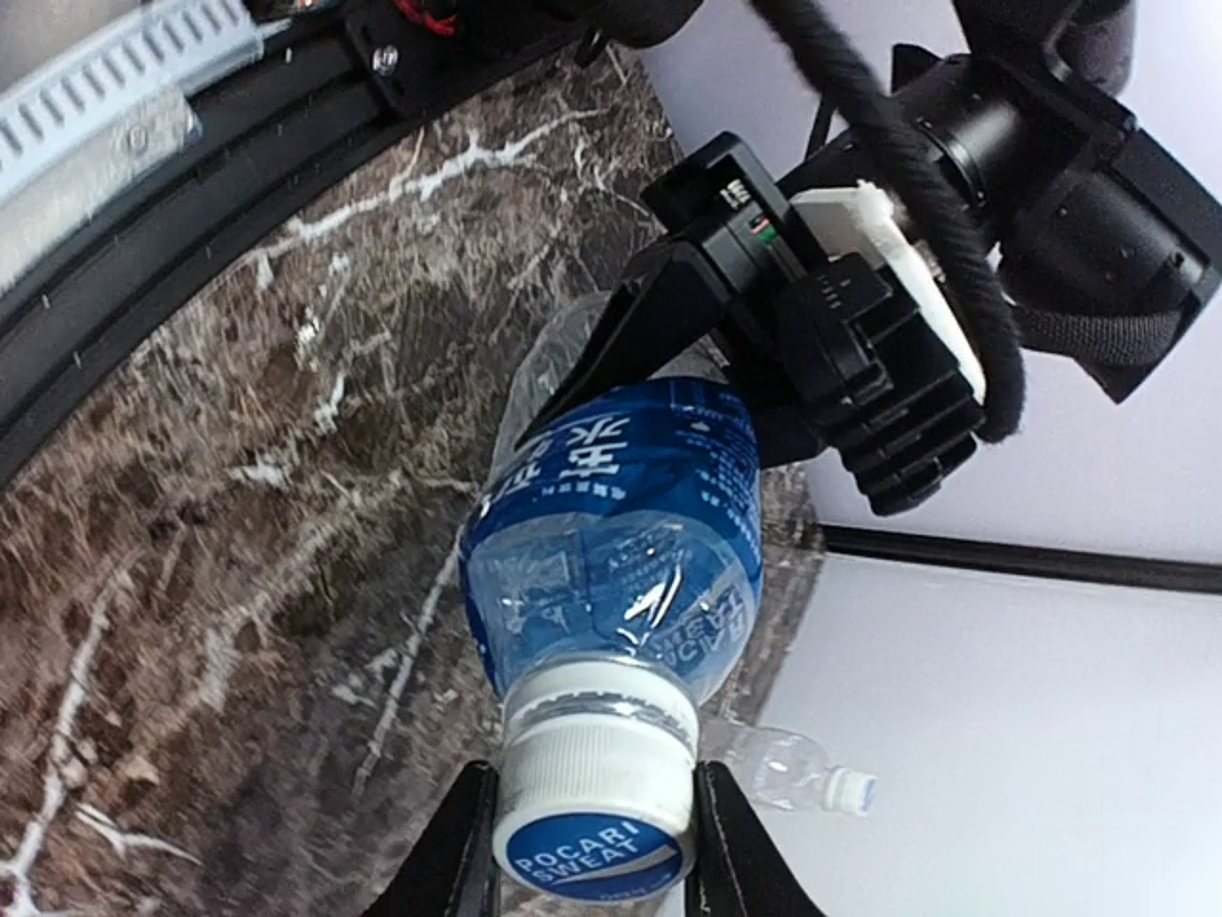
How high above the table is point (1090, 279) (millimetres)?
306
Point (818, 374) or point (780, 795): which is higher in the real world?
point (818, 374)
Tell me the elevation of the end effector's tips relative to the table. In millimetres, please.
237
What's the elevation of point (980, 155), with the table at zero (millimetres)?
275
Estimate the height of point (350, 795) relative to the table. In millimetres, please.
0
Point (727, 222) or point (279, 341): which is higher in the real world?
point (727, 222)
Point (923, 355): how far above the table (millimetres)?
273
